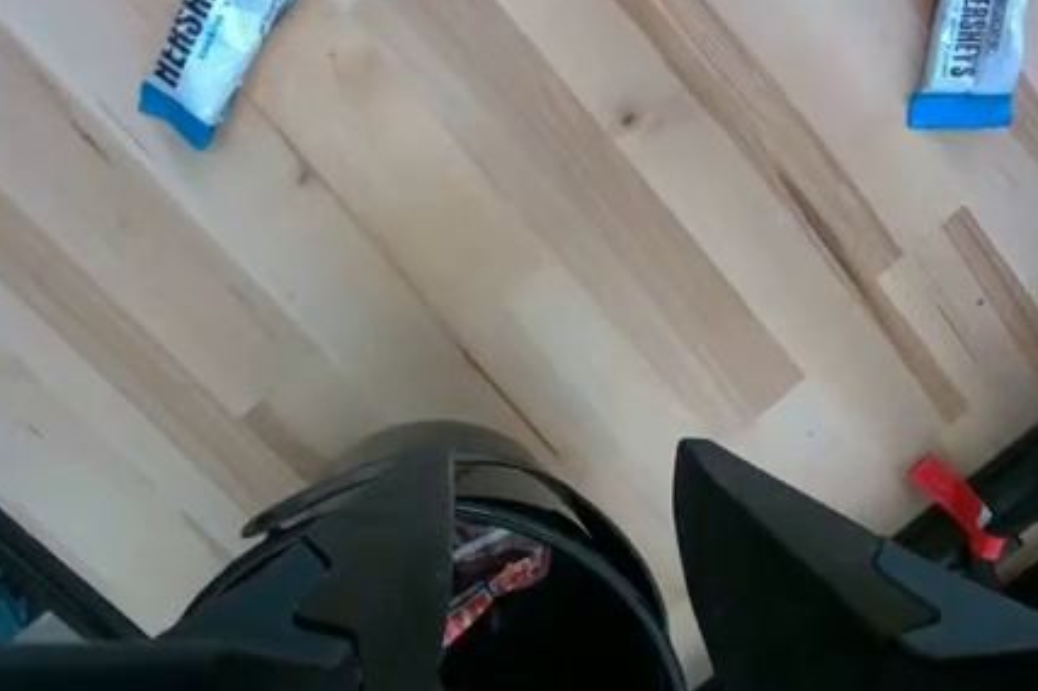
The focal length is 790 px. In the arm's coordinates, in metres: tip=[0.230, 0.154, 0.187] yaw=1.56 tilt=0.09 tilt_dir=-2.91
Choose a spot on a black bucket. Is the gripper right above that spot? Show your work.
Black bucket: pixel (559, 672)
Going straight down, the gripper lands at: (550, 256)
Error right in the image ≈ 0.004 m
Error up in the image ≈ -0.137 m
Image right, in the arm's axes = (cos(yaw), sin(yaw)) = (cos(1.56), sin(1.56)) = (0.011, 1.000)
Image up, in the arm's axes = (-sin(yaw), cos(yaw)) = (-1.000, 0.011)
Move = error right × image right + error up × image up = 0.004 × (0.011, 1.000) + (-0.137) × (-1.000, 0.011) = (0.137, 0.002) m
Target = tip + move = (0.230, 0.154) + (0.137, 0.002) = (0.367, 0.156) m
Distance to move = √(0.137² + 0.002²) = 0.137 m
Lined up (within 0.02 m)? 0.137 ≥ 0.02, so no
